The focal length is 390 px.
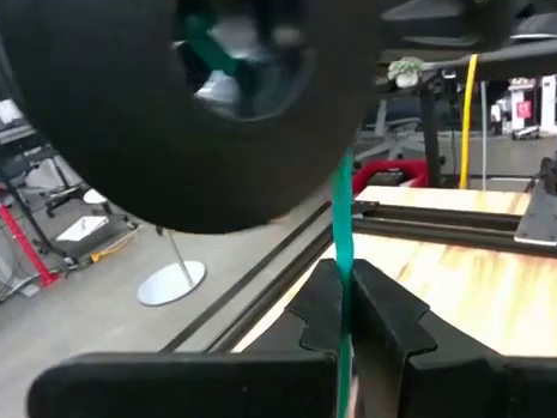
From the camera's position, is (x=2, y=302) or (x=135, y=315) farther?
(x=2, y=302)

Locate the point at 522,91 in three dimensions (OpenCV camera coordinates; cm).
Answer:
(194.8, -93.6, 295.8)

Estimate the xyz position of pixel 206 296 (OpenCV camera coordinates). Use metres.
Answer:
(-0.390, 0.480, 2.146)

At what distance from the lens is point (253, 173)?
74mm

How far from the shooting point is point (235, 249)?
8.346 feet

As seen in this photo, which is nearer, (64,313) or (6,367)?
(6,367)

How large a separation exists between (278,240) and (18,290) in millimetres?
1874

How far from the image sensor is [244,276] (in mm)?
2232

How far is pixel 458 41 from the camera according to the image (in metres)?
0.117

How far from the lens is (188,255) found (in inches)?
104.26

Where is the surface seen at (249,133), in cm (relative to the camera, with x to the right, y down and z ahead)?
(-0.5, -1.3, 7.0)

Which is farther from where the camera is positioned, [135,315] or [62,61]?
[135,315]

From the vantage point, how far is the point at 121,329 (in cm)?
206.5

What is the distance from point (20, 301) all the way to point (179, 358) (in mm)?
3224

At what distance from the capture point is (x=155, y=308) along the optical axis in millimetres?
2168

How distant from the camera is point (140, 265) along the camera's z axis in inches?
106.25

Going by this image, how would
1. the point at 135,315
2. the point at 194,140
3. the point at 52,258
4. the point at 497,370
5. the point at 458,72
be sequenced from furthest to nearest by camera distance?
1. the point at 52,258
2. the point at 135,315
3. the point at 458,72
4. the point at 194,140
5. the point at 497,370

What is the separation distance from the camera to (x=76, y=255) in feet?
9.850

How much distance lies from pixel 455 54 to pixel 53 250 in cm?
342.7

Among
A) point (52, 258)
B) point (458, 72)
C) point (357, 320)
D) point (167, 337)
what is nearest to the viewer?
point (357, 320)

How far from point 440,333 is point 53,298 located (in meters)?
2.997

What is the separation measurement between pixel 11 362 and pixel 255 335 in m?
2.142

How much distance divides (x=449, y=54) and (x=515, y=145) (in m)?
3.265
